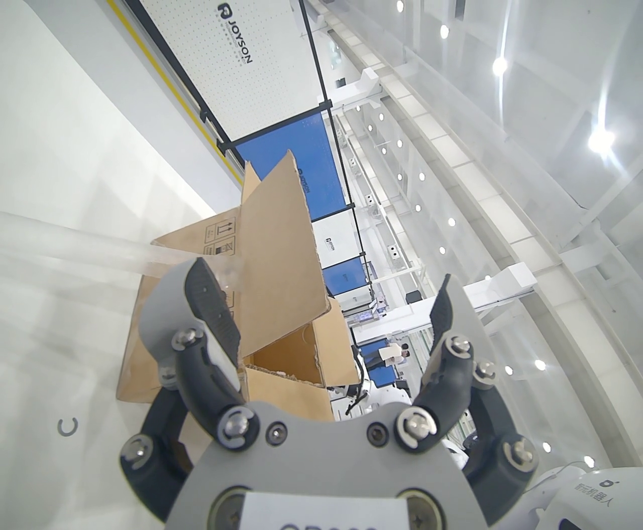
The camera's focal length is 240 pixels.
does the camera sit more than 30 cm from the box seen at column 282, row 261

no

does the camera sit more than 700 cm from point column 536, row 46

no

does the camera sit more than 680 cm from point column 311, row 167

no

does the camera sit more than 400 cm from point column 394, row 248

yes

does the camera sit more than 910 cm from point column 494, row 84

no

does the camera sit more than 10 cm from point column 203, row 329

no

